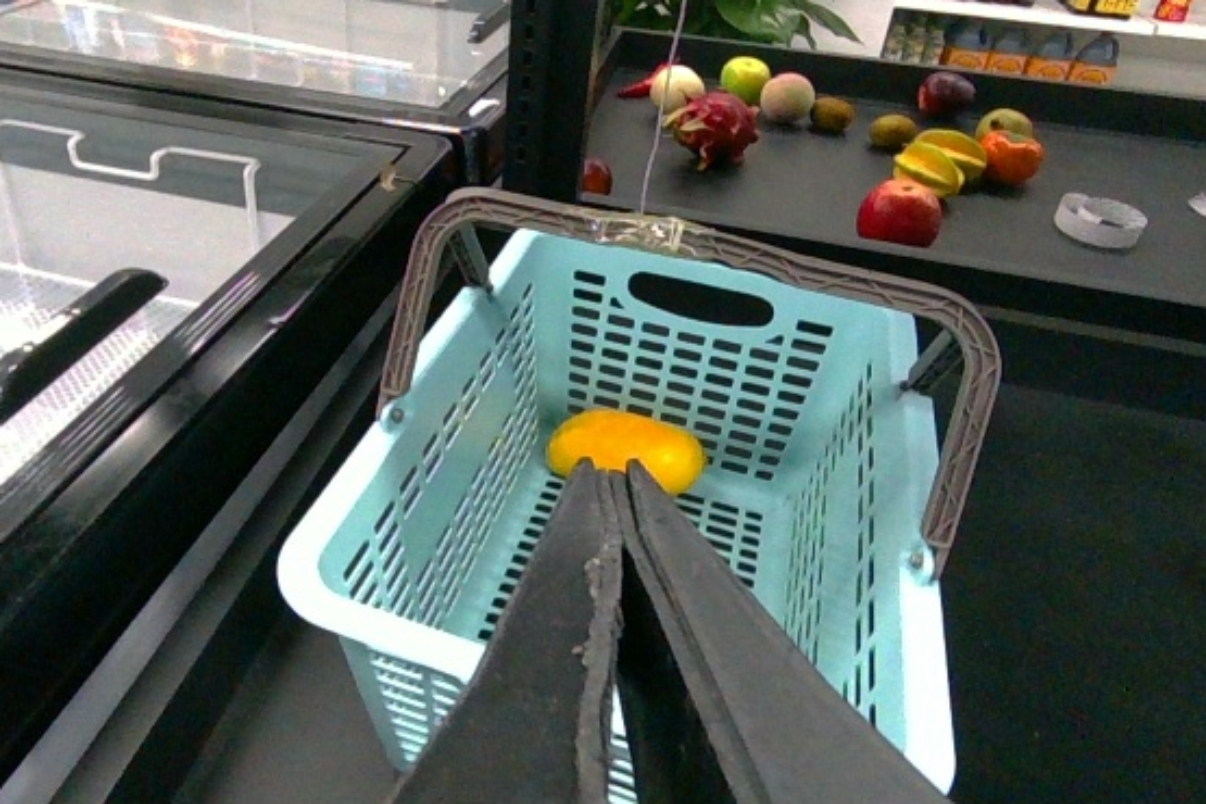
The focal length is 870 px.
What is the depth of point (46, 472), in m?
0.472
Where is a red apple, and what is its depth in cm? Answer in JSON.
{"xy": [900, 211], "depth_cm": 105.0}
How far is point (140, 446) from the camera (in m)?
0.495
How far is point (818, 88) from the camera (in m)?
1.553
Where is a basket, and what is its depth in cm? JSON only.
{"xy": [796, 385], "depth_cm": 64.5}
